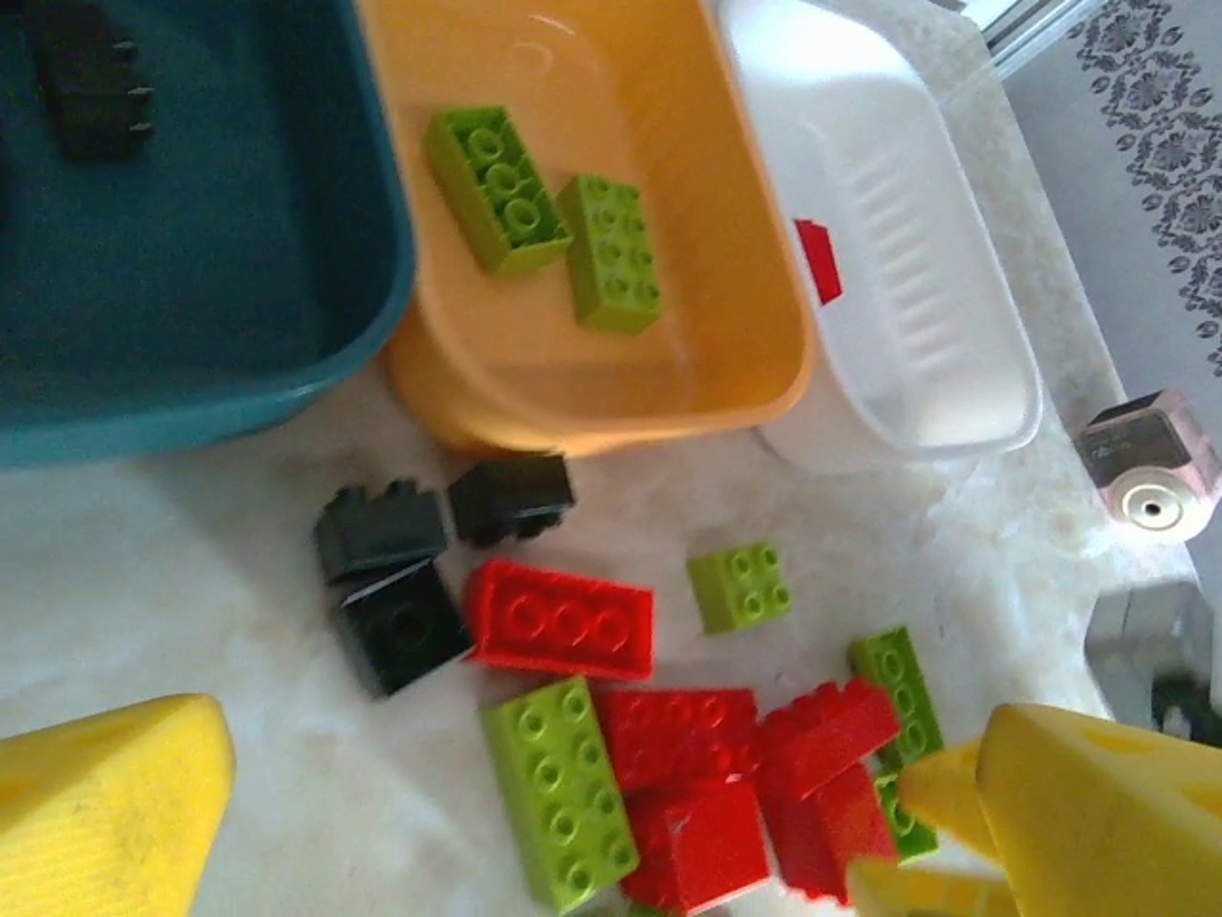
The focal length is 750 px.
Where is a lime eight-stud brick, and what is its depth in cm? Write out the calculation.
Pixel: (545, 736)
Edges: (511, 811), (613, 781)
Span in pixels = √((613 − 511)² + (811 − 781)²) = 106 px
Actual span ≈ 3.4 cm
Depth = focal length × actual span / span in pixels = 750 × 3.4 / 106 = 24.1 cm
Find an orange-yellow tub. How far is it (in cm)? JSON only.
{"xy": [617, 86], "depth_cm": 36.6}
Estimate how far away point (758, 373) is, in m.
0.30
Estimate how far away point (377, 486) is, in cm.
25.5
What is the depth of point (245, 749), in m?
0.21
